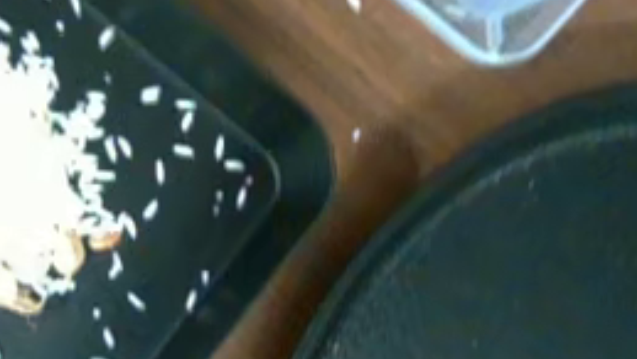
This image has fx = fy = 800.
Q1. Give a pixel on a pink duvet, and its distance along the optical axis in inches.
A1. not visible

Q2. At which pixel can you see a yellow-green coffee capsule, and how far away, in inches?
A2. no yellow-green coffee capsule in view

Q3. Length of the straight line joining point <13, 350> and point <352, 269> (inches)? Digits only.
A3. 4.8

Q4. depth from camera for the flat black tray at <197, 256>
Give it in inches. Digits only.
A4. 11.2

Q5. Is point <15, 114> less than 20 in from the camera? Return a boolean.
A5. true

